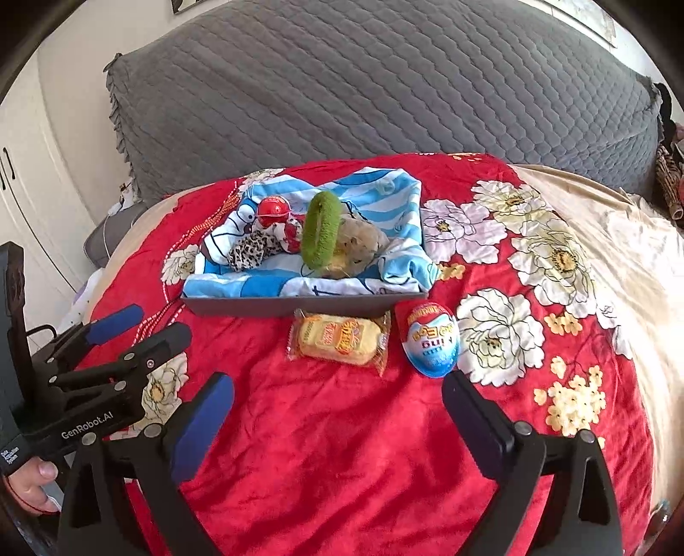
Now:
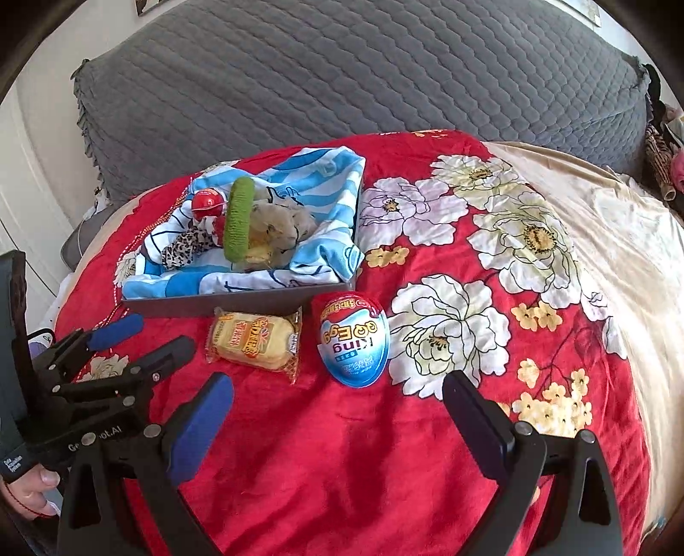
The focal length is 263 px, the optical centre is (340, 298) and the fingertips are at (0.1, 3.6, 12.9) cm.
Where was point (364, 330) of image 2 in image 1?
[446, 331]
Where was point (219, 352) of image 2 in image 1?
[303, 350]
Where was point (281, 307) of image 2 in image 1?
[365, 311]
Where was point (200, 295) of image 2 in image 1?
[282, 297]
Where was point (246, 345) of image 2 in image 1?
[339, 343]
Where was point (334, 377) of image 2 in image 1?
[416, 369]
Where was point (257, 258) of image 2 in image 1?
[334, 266]
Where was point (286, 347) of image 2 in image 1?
[377, 345]
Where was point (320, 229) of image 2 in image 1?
[395, 245]
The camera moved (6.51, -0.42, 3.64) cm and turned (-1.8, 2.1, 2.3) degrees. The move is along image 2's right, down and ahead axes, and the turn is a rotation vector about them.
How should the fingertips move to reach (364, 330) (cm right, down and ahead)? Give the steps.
Same point in image 1: (446, 331)
Lens distortion: too large to triangulate
Depth ≈ 17.1 cm
Right of the camera = (x - centre x) * depth / focal length = (364 - 340) * 17.1 / 263 = 1.6 cm
Down from the camera = (y - centre y) * depth / focal length = (330 - 298) * 17.1 / 263 = 2.1 cm
Offset = (right, down, depth) - fingertips = (1.6, 2.1, 17.1) - (0.1, 3.6, 12.9) = (1.5, -1.5, 4.2) cm
If I closed now, would that point be between the fingertips? no
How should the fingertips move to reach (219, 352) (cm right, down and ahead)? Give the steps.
Same point in image 1: (303, 350)
Lens distortion: too large to triangulate
Depth ≈ 20.8 cm
Right of the camera ≈ -10.5 cm
Down from the camera ≈ 4.7 cm
Offset = (right, down, depth) - fingertips = (-10.5, 4.7, 20.8) - (0.1, 3.6, 12.9) = (-10.6, 1.1, 7.9) cm
If I closed now, would that point be between the fingertips? no
